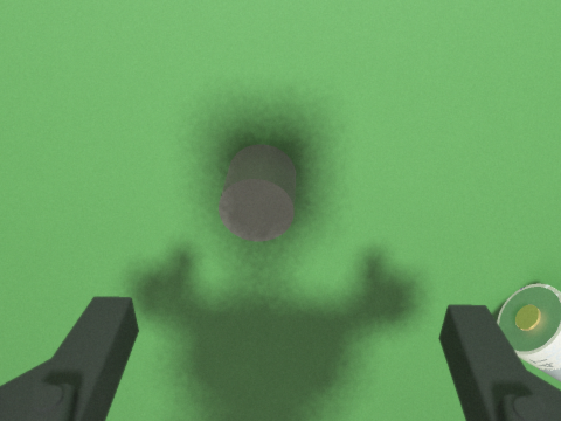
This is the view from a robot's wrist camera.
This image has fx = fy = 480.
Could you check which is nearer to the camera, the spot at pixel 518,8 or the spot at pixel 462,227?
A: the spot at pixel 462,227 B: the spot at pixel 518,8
B
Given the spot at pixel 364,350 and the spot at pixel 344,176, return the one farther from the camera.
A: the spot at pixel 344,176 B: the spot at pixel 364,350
B
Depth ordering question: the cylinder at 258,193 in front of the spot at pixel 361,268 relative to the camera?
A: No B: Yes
B
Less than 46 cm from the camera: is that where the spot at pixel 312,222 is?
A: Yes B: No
A
